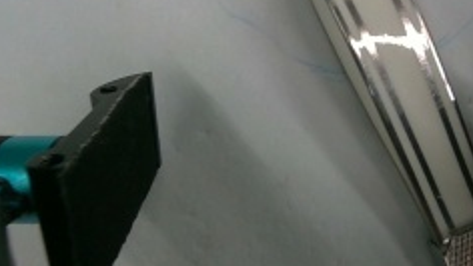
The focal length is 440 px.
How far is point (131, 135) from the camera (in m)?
0.080
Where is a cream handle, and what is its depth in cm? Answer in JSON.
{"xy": [391, 83], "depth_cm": 8.9}
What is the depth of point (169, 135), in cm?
10.6
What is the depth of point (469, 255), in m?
0.088
